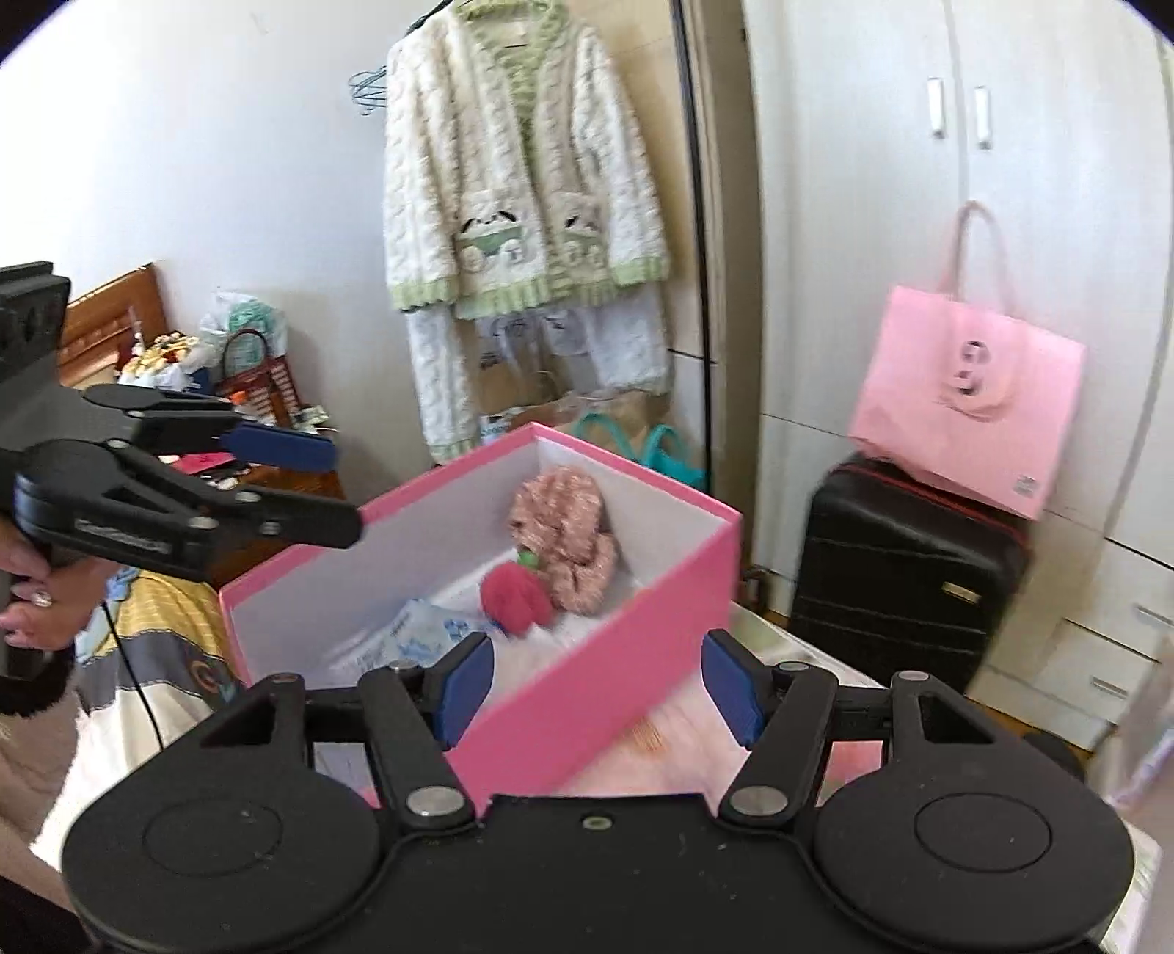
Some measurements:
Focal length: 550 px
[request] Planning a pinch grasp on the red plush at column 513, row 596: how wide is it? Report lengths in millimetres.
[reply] That'd be about 49 mm.
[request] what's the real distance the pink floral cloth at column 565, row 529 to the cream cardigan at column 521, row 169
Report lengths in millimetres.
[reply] About 762 mm apart.
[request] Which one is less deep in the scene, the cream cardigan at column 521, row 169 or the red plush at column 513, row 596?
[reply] The red plush is in front.
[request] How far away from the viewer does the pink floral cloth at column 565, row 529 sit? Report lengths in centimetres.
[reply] Roughly 40.8 cm from the viewpoint.
